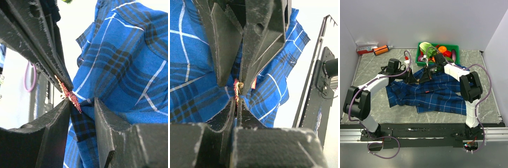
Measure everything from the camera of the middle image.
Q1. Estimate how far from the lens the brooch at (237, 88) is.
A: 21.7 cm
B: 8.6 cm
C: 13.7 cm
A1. C: 13.7 cm

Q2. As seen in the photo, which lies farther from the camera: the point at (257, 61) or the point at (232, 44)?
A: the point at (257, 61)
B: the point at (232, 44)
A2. B: the point at (232, 44)

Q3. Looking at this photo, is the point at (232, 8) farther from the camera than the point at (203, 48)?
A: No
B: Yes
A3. A: No

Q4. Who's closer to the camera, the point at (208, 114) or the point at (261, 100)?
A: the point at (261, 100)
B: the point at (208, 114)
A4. B: the point at (208, 114)

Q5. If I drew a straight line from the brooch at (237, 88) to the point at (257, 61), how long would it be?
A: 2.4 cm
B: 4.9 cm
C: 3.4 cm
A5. C: 3.4 cm

